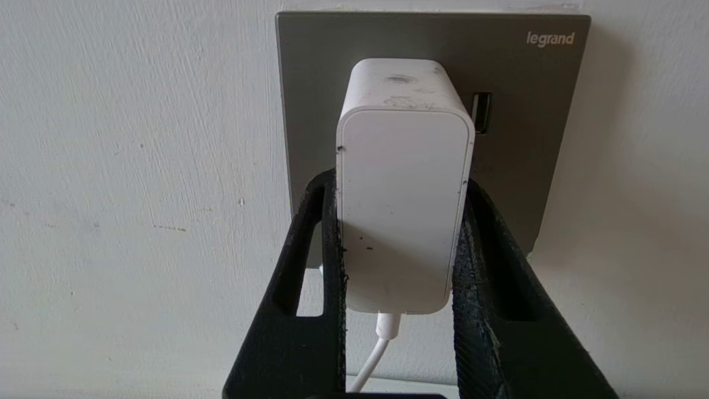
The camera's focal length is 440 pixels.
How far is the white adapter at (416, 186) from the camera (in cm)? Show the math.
Actual span ≈ 2.9 cm
Edge pixels: (336, 185), (465, 187)
Span in the image = √((465 - 336)² + (187 - 185)²) = 129 px
Depth = focal length · actual span / span in the image = 440 · 2.9 / 129 = 9.9 cm
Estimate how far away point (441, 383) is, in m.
0.210
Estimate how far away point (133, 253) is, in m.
0.182
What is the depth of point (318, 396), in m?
0.065
